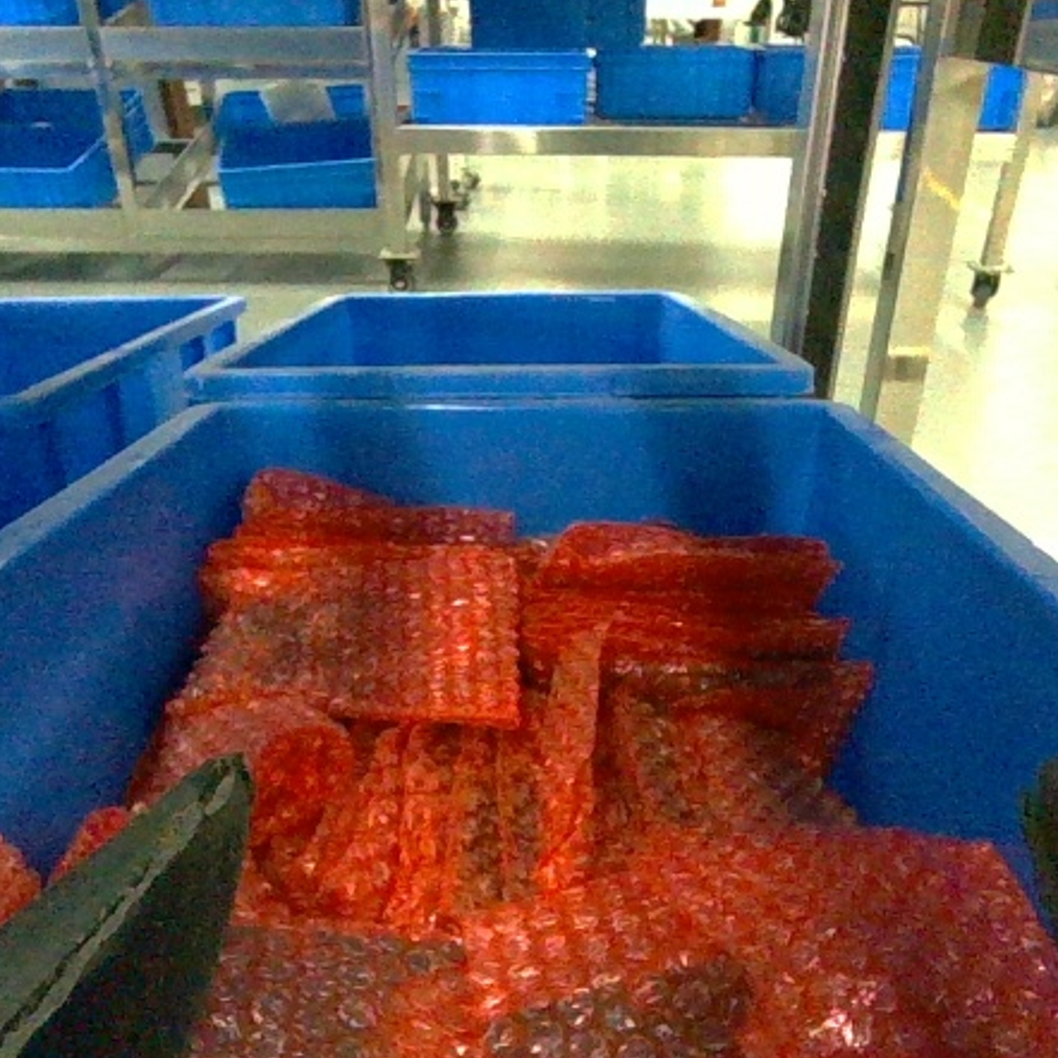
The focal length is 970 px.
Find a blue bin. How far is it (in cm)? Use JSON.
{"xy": [630, 343], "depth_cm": 95.7}
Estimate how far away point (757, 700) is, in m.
0.42
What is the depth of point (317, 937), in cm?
25.0
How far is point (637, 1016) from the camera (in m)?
0.23
